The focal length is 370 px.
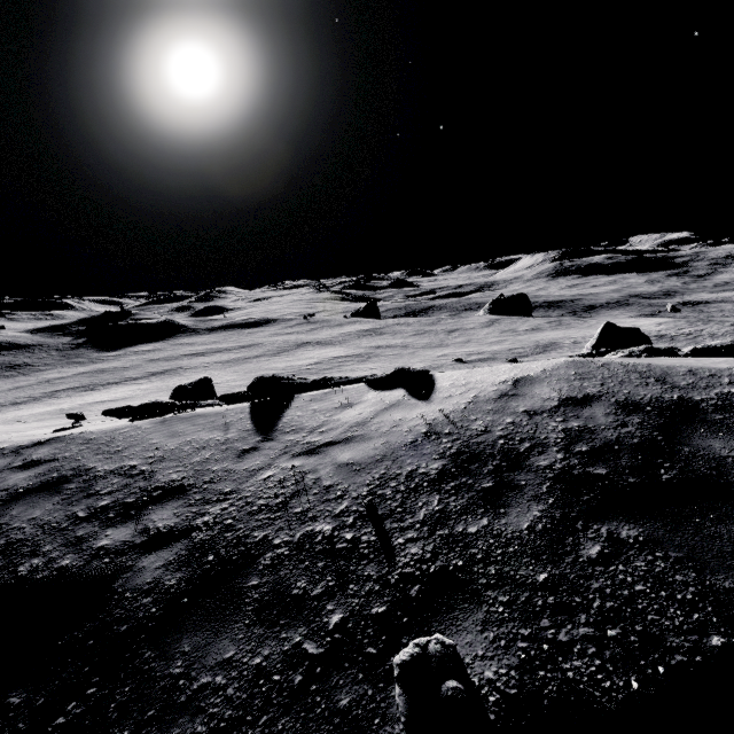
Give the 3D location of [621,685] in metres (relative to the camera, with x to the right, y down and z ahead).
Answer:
(1.64, 2.06, 2.37)

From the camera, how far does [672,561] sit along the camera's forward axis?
306 centimetres

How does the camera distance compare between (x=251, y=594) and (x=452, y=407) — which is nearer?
(x=251, y=594)

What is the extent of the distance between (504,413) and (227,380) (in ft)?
157

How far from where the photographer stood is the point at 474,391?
6.47 meters

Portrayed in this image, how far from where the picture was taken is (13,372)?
75.1m

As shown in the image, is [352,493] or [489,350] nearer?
[352,493]

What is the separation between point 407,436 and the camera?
5457 millimetres

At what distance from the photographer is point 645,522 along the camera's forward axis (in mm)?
3436

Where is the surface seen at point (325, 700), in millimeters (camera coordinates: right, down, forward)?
(-295, 2349, 2588)

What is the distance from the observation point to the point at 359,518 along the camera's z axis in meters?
4.11

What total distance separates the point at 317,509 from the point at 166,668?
6.17 feet

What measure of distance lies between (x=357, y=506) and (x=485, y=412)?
255 cm

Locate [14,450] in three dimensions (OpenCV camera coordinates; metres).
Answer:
(-6.89, 1.62, 7.17)

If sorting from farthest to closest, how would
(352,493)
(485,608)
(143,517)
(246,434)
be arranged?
(246,434), (143,517), (352,493), (485,608)

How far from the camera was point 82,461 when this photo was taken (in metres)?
6.48

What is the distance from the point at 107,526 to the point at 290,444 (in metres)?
2.71

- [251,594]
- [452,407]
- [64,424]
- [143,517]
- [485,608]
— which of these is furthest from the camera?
[64,424]

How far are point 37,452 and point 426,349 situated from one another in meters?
55.4

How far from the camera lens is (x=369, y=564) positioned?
353 centimetres

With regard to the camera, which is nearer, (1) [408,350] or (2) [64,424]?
(2) [64,424]

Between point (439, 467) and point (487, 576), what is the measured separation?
5.16ft

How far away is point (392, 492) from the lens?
14.4ft
